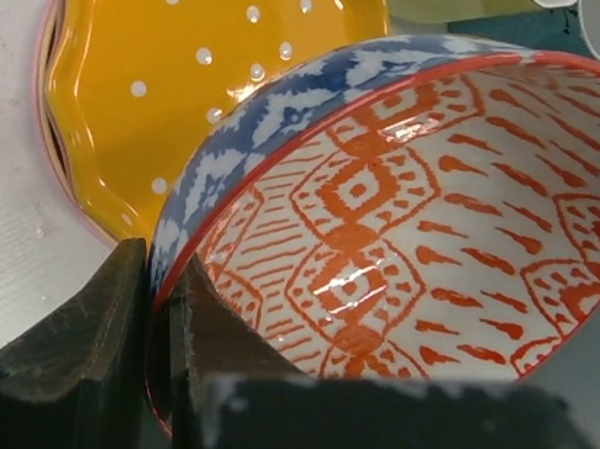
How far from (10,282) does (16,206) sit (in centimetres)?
4.0

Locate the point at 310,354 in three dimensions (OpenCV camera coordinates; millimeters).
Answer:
(2, 37, 185)

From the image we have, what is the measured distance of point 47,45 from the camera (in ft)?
0.883

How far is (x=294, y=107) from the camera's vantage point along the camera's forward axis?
0.107 meters

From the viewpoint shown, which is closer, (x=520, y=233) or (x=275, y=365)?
(x=275, y=365)

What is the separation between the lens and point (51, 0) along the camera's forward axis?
296 millimetres

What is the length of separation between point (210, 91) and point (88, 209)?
8.7 centimetres

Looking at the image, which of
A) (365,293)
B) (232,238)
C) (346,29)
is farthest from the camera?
(346,29)

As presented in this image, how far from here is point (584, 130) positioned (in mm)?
146

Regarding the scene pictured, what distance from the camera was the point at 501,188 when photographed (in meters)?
0.174

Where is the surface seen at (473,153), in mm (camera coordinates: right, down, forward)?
(43, -18, 171)

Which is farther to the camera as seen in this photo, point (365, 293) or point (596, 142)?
point (365, 293)

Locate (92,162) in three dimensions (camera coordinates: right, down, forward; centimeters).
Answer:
(-9.2, -2.7, 27.0)

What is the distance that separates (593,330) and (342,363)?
1.723 feet

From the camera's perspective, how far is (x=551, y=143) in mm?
156

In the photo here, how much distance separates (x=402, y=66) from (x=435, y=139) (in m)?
0.066

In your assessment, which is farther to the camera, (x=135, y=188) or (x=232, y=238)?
(x=135, y=188)

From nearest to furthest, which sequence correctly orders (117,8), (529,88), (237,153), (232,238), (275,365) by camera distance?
(275,365)
(237,153)
(529,88)
(232,238)
(117,8)

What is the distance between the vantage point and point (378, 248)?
18.9 cm

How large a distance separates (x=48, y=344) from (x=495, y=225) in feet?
0.431

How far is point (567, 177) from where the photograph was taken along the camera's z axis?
16.1cm

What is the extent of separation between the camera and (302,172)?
0.172 metres

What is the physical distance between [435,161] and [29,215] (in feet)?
0.714
